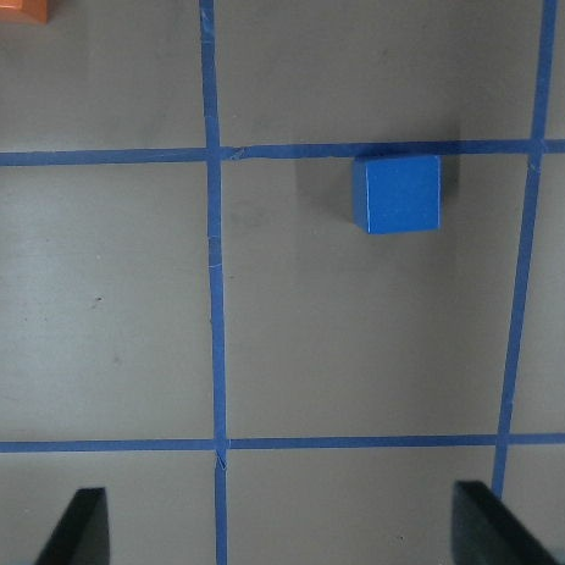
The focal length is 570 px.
[INFO] gripper-frame in-plane end effector move to the blue block: right 0.093 m, up 0.104 m
[INFO] jaw tips to the blue block forward along the gripper's pointing direction: 0.228 m
